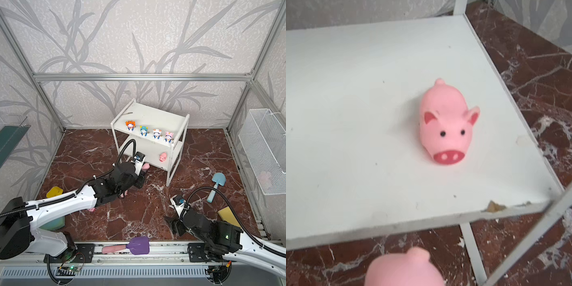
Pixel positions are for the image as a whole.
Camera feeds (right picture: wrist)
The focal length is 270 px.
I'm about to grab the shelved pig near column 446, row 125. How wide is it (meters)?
0.032 meters.
